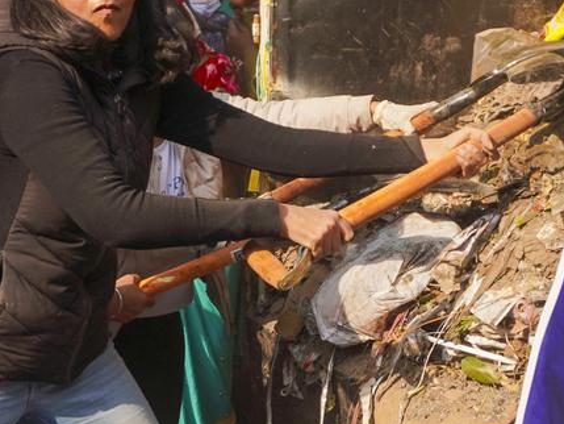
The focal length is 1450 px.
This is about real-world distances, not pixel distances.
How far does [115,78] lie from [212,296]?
7.27 feet

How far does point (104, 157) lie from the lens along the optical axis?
2.75 m

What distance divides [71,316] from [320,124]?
1.33 meters

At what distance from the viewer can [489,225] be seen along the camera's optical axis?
4094 mm

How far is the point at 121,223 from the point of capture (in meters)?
2.70

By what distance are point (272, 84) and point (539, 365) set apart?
6.95 ft

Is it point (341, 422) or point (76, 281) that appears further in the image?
point (341, 422)

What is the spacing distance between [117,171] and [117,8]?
1.18 ft

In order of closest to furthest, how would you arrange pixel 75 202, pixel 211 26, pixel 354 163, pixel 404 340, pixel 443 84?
1. pixel 75 202
2. pixel 354 163
3. pixel 404 340
4. pixel 443 84
5. pixel 211 26

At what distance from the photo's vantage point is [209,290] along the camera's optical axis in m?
5.15

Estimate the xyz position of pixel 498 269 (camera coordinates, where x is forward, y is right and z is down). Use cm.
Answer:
(383, 56, 15)

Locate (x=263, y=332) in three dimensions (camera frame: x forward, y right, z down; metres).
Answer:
(4.85, -0.06, 0.40)

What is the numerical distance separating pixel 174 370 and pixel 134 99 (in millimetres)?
1858

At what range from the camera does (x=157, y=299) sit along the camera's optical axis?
4318 millimetres

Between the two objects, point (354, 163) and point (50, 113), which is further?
point (354, 163)

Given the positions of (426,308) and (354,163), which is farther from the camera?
(426,308)

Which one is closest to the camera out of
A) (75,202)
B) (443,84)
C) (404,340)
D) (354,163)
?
(75,202)

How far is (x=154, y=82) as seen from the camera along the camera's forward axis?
10.2 feet

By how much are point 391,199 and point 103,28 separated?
846 mm

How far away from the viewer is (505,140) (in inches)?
143

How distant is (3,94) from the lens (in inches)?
110

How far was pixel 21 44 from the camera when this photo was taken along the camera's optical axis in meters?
2.83

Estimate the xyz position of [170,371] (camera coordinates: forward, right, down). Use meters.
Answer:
(4.78, -0.37, 0.53)
